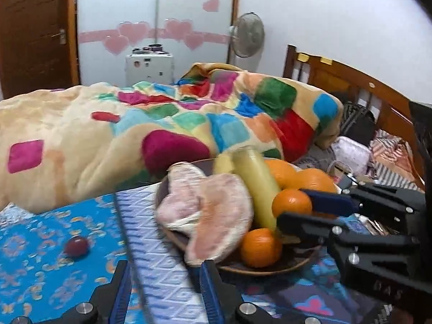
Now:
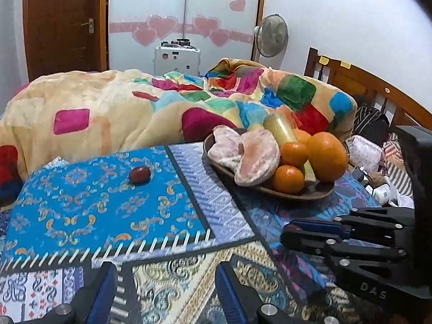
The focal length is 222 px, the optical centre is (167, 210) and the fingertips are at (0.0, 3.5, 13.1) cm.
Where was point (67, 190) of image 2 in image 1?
[5, 266]
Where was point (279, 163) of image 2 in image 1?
[249, 227]
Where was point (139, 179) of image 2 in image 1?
[76, 254]
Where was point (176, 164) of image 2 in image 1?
[122, 224]
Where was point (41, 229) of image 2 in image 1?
out of view
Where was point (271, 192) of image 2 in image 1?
[235, 269]
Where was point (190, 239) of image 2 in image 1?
out of view
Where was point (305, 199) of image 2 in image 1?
[281, 272]
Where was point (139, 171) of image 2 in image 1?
[75, 243]
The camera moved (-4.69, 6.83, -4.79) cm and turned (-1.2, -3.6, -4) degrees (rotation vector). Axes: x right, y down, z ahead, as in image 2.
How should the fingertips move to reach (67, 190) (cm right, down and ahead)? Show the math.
Same point in image 1: (5, 266)
Lens distortion: too large to triangulate
Depth ≈ 24.7 cm
Right of the camera ≈ -12.0 cm
Down from the camera ≈ -2.3 cm
From the fingertips = (right, down, depth) − fingertips = (-12.0, -2.3, 24.7) − (0.0, 3.5, 13.1) = (-12.0, -5.8, 11.6) cm
Would the fingertips close on that exact spot? no
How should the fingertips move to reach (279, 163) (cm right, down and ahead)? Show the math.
Same point in image 1: (249, 227)
Lens distortion: too large to triangulate
Depth ≈ 22.5 cm
Right of the camera ≈ 12.8 cm
Down from the camera ≈ -5.3 cm
From the fingertips = (right, down, depth) − fingertips = (12.8, -5.3, 22.5) − (0.0, 3.5, 13.1) = (12.8, -8.8, 9.4) cm
Would the fingertips close on that exact spot? no
